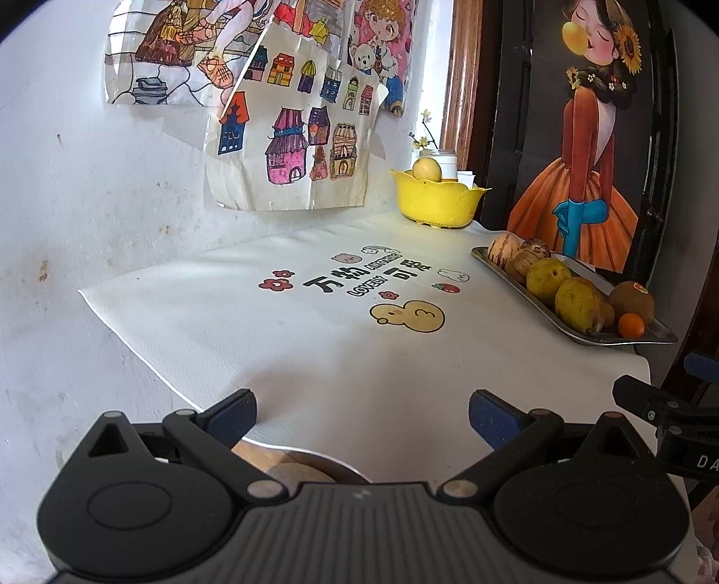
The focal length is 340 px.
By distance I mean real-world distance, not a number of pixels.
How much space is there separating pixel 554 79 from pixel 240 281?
43.86 inches

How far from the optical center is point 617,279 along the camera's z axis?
3.426 feet

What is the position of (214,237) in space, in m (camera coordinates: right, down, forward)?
(-0.182, -0.091, 0.375)

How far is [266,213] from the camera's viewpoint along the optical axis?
43.8cm

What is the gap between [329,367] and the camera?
0.658 feet

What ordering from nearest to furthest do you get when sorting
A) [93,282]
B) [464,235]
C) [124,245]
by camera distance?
[93,282] < [124,245] < [464,235]

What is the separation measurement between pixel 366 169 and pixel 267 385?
0.540 metres

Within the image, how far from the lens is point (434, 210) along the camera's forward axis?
0.628m

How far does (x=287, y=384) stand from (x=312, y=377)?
0.63 inches

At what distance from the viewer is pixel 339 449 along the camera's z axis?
5.70 inches

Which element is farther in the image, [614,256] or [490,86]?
[614,256]

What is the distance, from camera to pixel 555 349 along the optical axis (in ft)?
0.833

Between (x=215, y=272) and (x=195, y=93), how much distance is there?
204mm

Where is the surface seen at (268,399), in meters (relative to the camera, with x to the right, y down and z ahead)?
(-0.050, 0.047, 0.168)

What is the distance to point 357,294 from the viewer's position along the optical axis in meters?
0.306

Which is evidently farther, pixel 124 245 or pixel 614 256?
pixel 614 256

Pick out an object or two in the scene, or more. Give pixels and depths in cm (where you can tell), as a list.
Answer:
- metal tray [659,336]
- yellow bowl [438,202]: 61.4 cm
- tabletop [287,342]: 22.1 cm

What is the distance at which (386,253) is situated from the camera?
449 millimetres
